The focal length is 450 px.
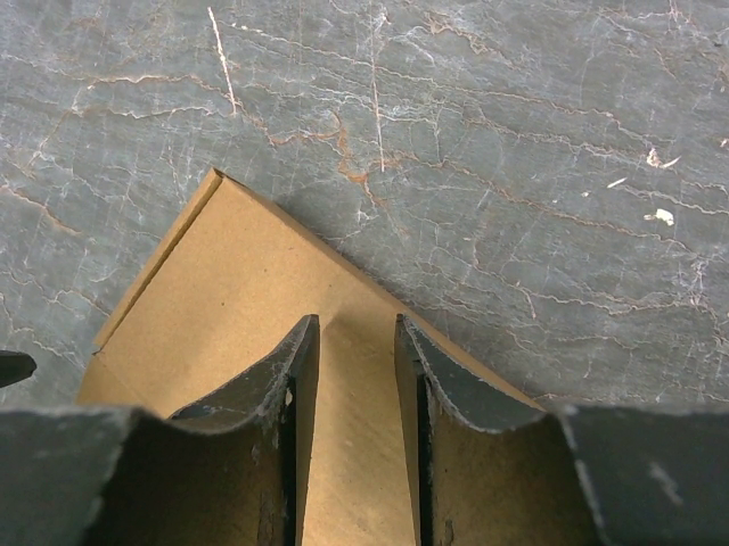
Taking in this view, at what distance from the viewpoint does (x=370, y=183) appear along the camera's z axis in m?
0.216

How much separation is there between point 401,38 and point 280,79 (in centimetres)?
6.6

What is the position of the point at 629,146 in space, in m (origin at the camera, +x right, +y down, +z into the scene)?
(0.115, -0.055, 0.190)

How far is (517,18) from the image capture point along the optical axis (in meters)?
0.207

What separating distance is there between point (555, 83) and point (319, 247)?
131mm

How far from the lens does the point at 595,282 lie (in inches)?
7.37

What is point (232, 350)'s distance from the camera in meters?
0.169

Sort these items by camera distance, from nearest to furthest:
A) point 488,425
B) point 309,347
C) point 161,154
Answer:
1. point 488,425
2. point 309,347
3. point 161,154

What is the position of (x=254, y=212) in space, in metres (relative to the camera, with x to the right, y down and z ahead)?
(-0.043, -0.024, 0.176)

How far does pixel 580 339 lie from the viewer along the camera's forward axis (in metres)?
0.186

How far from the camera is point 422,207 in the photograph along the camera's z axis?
0.684 ft

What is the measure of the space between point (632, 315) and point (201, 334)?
6.88 inches

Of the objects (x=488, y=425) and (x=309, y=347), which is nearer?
(x=488, y=425)

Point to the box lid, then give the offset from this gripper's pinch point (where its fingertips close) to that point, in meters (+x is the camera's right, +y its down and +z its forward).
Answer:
[228, 308], offset (-0.049, -0.005, 0.022)

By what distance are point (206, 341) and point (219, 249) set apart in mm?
36

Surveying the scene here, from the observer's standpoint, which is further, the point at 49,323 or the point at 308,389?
the point at 49,323

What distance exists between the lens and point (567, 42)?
200 millimetres

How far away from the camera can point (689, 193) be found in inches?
7.17
